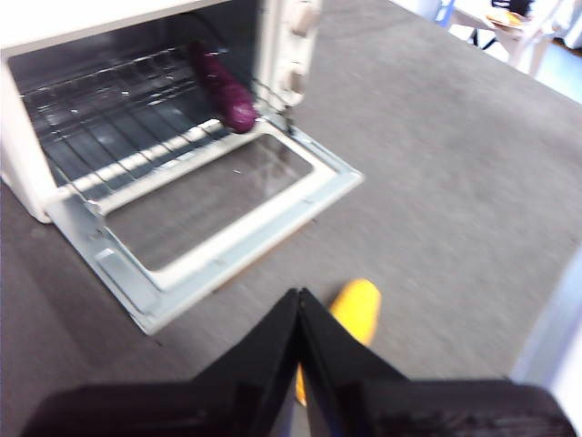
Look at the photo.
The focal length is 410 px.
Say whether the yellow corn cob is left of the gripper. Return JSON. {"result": false}
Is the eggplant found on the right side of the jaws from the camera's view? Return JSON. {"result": false}
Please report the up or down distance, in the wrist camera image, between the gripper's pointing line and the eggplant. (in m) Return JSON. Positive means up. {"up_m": 0.036}
